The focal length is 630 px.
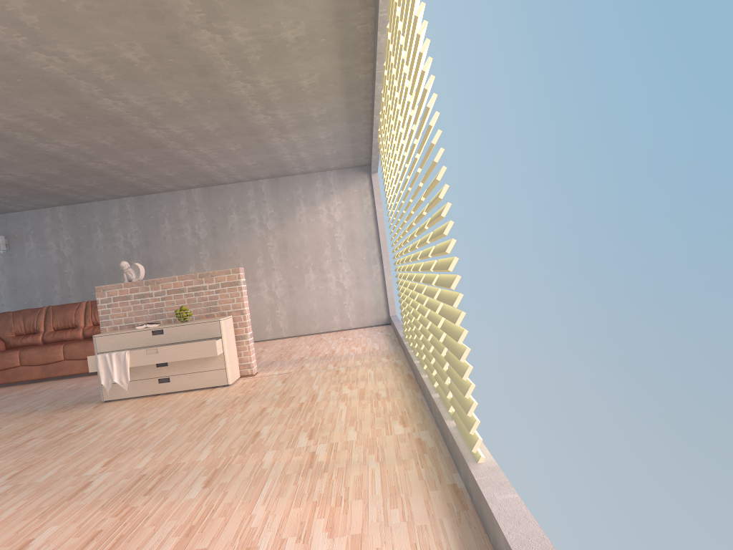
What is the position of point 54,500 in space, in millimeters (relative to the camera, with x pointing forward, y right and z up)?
(2934, -1441, -1040)

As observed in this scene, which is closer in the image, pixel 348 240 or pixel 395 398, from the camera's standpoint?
pixel 395 398

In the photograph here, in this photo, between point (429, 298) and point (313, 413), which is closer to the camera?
point (429, 298)

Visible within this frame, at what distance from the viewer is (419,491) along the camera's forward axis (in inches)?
95.3

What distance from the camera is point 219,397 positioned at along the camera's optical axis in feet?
16.9

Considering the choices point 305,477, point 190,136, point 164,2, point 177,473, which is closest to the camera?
point 305,477

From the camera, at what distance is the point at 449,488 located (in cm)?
241

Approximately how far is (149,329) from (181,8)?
3020 millimetres

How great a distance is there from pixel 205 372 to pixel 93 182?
395 cm

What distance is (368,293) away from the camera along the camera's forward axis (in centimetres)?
978

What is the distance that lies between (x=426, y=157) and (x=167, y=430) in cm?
271

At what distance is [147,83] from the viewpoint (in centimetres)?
475

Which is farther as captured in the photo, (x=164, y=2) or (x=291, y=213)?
(x=291, y=213)

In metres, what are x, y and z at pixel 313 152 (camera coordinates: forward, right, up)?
(8.17, -0.68, 1.58)

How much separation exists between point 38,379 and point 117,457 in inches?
207

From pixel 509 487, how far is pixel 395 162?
2991mm

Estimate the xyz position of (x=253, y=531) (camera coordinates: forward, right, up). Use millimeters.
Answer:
(2250, -402, -907)

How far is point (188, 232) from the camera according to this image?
9774 millimetres

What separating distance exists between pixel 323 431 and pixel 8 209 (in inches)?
314

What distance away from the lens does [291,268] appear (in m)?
9.78

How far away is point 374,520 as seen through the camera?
7.23ft

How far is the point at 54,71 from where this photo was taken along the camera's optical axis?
4.29m

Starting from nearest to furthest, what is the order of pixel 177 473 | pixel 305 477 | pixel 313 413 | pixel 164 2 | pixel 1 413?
pixel 305 477 → pixel 177 473 → pixel 164 2 → pixel 313 413 → pixel 1 413
